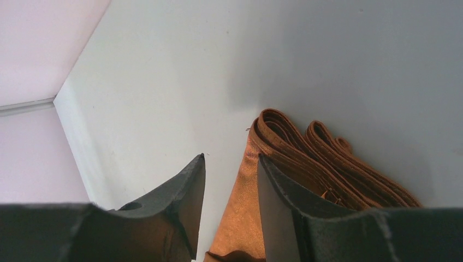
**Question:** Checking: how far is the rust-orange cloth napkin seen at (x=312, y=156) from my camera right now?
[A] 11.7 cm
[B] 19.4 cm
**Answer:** A

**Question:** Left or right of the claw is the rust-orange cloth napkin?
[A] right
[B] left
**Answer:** A

